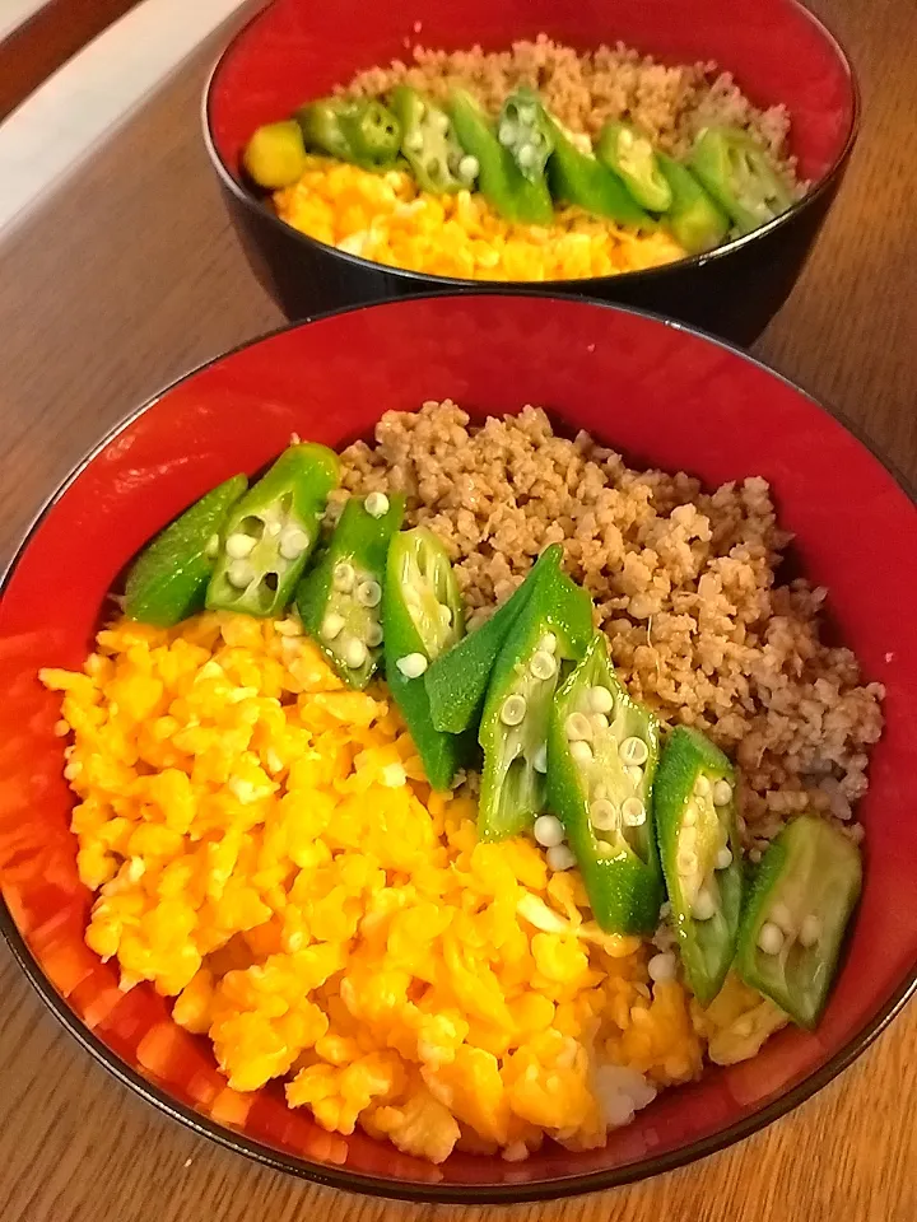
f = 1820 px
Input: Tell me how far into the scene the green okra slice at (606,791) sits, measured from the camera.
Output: roughly 31.3 centimeters
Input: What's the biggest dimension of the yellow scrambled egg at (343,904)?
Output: roughly 12.3 centimeters
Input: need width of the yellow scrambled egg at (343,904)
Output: roughly 6.1 centimeters
